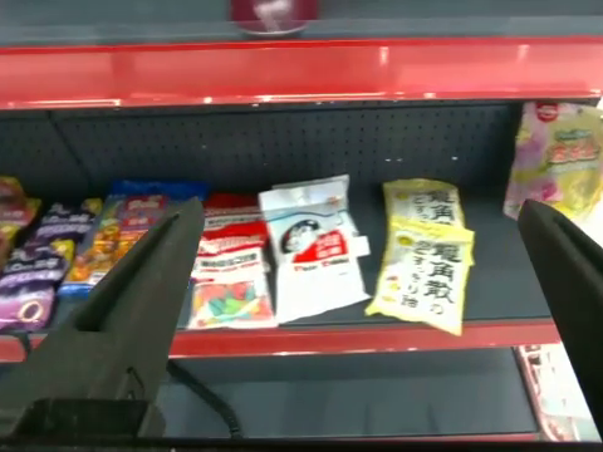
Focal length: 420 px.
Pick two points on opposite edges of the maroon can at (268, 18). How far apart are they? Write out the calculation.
Physical size ≈ 5.9 cm
Opposite edges: (231, 18), (315, 18)
Size in pixels = 315 − 231 = 84 px
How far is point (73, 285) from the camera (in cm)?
60.6
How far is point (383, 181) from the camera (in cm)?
75.6
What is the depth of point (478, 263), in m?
0.660
